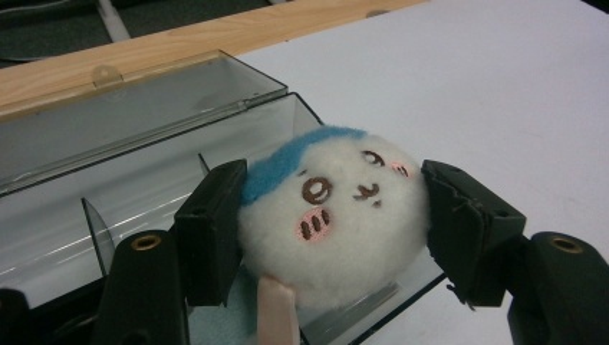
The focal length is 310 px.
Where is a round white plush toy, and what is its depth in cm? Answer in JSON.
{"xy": [332, 216], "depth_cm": 7.2}
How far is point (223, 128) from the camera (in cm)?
17.3
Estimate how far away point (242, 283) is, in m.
0.086
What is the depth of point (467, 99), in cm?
26.5
